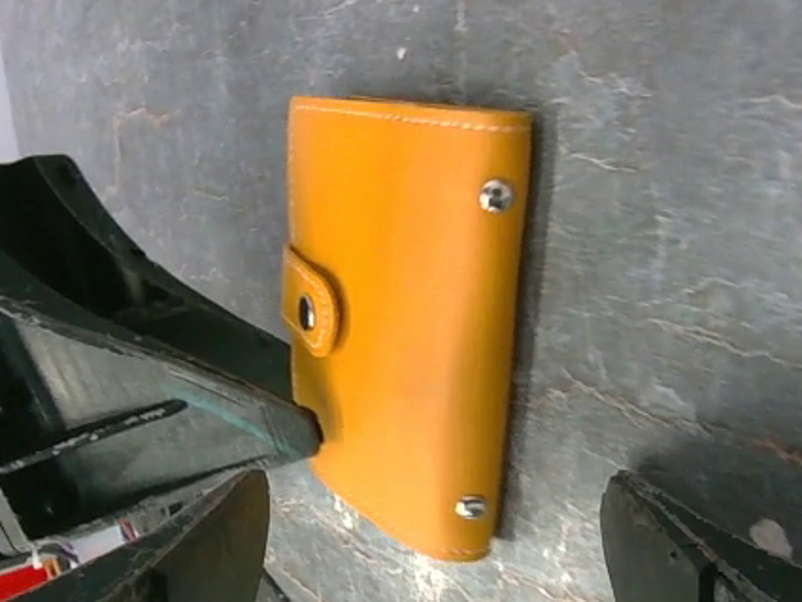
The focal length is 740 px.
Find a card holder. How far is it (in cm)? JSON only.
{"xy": [406, 191], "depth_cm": 16.0}
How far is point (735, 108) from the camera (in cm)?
11.6
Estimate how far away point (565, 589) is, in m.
0.17
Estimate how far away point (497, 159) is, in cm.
14.5
